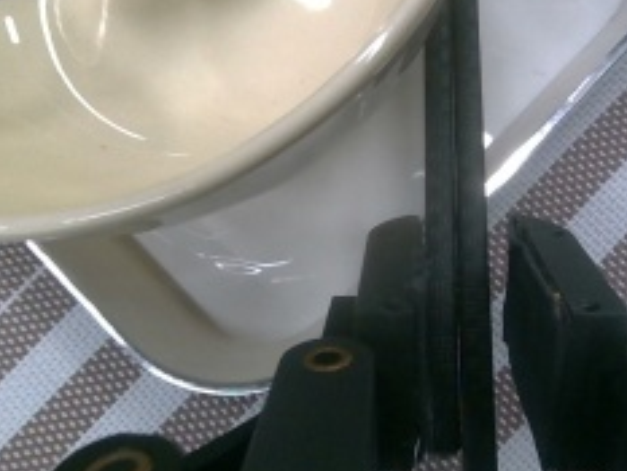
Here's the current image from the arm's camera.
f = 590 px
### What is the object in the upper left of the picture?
The object in the upper left is a cream bowl.

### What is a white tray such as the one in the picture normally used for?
It is normally used for holding or carrying food and other items.

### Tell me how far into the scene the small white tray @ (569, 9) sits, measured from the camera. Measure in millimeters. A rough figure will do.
~128 millimetres.

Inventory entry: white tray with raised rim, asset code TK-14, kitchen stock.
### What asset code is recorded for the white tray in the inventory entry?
The asset code recorded for the white tray is TK-14.

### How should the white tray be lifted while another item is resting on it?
Slowly and kept level.

